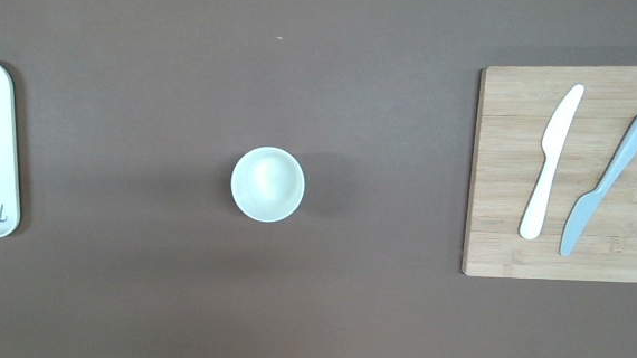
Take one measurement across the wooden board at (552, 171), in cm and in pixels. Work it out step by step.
Real size ≈ 23.8 cm
Opposite edges: (552, 67), (552, 278)
Size in the image = 278 − 67 = 211 px
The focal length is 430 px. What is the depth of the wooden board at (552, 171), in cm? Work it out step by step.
Depth = focal length × real size ÷ size in the image = 430 × 23.8 ÷ 211 = 48.5 cm
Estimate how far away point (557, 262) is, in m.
0.51
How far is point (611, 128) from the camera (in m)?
0.47
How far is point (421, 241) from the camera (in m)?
0.53
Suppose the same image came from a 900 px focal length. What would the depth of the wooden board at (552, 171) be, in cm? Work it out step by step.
Depth = focal length × real size ÷ size in the image = 900 × 23.8 ÷ 211 = 101.5 cm
